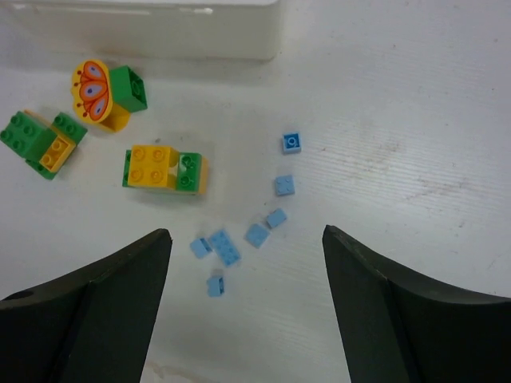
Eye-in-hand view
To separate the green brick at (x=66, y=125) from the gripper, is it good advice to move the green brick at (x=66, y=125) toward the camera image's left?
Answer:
yes
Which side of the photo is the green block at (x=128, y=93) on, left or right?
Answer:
left
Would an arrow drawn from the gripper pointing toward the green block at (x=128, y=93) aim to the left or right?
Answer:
left
